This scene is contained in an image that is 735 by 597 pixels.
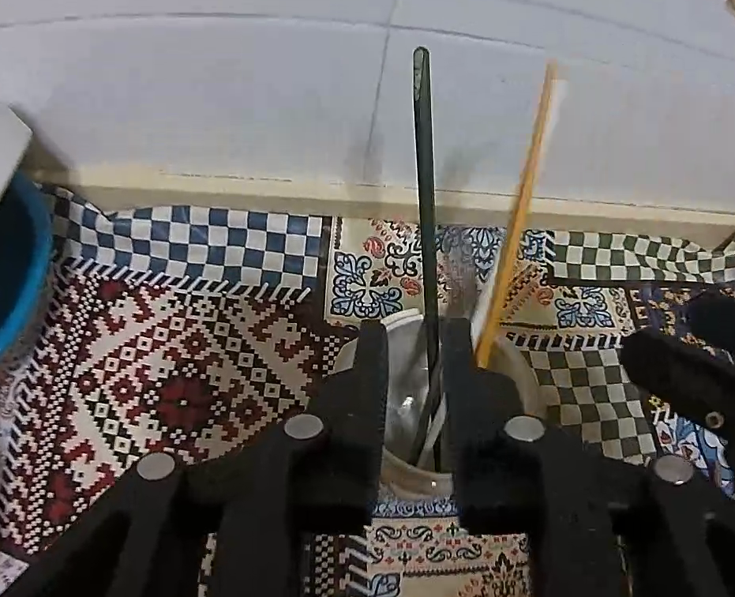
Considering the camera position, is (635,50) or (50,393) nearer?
(635,50)

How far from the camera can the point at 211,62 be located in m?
0.253

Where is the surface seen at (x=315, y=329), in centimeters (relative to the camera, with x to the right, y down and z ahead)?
(-3.5, 2.1, 32.3)

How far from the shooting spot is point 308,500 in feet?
0.241

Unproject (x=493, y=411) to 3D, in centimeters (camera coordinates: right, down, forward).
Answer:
(2.4, 2.2, 8.9)

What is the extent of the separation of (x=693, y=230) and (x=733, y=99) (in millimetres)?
145

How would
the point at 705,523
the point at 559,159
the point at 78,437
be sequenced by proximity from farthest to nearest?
the point at 559,159
the point at 78,437
the point at 705,523

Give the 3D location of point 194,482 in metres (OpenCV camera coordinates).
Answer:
(-0.030, 0.032, 0.075)

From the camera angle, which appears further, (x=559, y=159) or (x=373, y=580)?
(x=559, y=159)

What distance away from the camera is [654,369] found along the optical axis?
0.377 feet

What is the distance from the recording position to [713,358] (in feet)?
0.357

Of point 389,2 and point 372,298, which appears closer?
point 389,2

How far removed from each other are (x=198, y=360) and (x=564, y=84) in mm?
295

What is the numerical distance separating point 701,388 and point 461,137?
246 mm

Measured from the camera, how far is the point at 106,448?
0.259 metres

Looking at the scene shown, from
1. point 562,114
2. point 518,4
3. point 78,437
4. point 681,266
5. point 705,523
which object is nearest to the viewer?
point 705,523

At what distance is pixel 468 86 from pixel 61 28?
26.3 centimetres

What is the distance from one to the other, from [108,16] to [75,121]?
0.298 ft

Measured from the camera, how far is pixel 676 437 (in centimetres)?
29.8

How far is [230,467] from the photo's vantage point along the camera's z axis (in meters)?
0.078

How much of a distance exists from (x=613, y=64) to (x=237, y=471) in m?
0.305

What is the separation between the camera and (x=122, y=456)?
258mm

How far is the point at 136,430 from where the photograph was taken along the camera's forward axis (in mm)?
269
